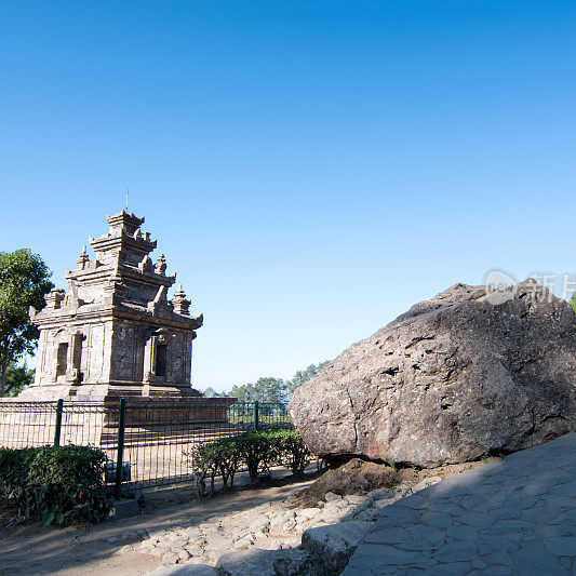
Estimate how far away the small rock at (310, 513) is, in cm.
665.6
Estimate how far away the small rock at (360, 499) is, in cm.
660.5
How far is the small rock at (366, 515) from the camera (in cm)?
574.2
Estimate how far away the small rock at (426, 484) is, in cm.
646.9
